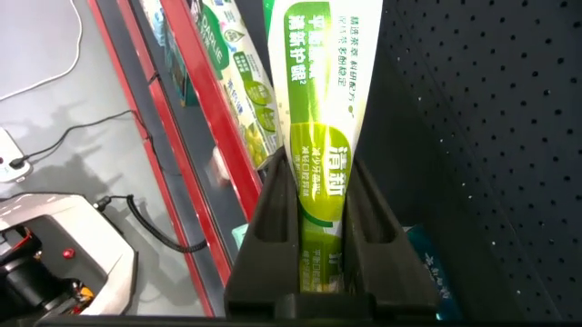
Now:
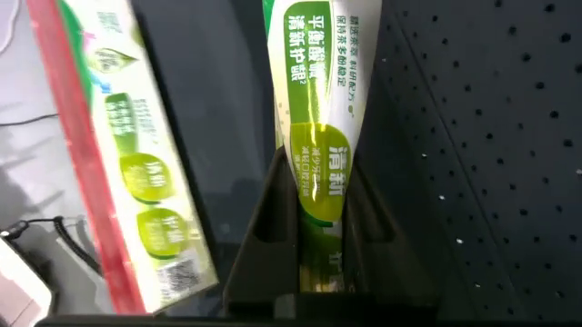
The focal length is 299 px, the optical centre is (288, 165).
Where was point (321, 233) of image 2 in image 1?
moved
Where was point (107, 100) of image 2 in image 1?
[234, 55]
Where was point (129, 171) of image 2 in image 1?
[249, 90]
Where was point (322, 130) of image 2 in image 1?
moved
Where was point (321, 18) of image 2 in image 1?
moved
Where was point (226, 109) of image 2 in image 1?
hidden
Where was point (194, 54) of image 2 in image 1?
[261, 38]
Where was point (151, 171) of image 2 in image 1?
[259, 90]
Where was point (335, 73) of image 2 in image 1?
moved
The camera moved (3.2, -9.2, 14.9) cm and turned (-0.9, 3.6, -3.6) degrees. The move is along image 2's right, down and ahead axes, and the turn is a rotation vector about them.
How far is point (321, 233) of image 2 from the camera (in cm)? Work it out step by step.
Match in image 1: it moved, so can't triangulate
Estimated depth ~ 9.0 cm
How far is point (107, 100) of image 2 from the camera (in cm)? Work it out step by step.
Match in image 1: (234, 55)
Lens distortion: small
Without the rotation = (234, 55) rotated by (0.9, -3.6, 3.6) degrees = (221, 44)
Disparity in x = 221 - 107 = 114 px
Pixels from centre = 221 - 288 = -67 px
Depth = (focal length * move right - pixels from centre * move ahead) / disparity = (299 * 3.2 - (-67) * 14.9) / 114 = (956.8 - (-998.3)) / 114 = 1955.1 / 114 = 17.1 cm
